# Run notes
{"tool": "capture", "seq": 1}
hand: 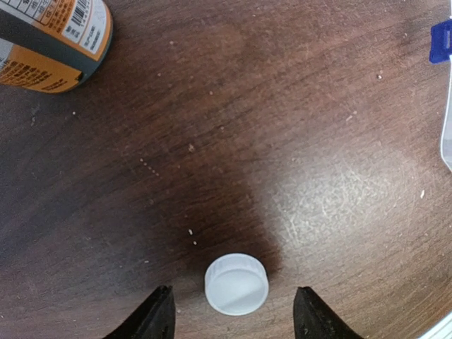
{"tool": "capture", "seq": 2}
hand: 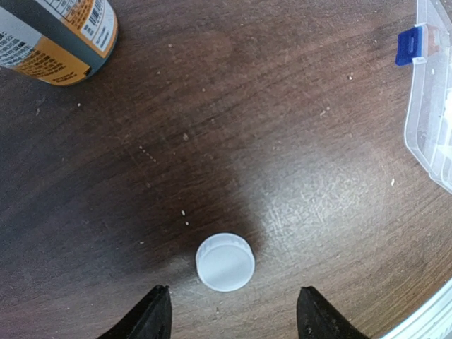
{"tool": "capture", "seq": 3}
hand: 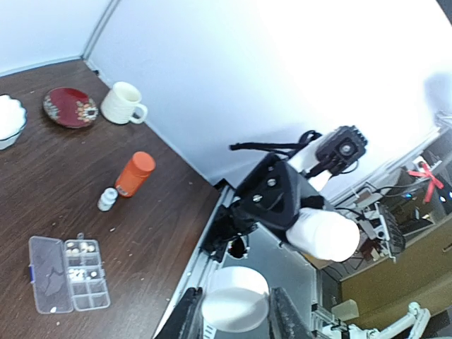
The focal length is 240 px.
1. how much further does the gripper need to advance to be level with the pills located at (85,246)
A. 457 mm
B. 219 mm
B
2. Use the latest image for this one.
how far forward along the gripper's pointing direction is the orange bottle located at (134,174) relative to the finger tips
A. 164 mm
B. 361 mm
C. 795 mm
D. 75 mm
B
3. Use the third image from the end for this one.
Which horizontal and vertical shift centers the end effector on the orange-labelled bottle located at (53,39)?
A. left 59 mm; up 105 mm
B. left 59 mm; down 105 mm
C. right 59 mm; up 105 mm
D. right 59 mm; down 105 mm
A
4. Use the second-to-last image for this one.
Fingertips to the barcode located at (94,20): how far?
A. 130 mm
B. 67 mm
A
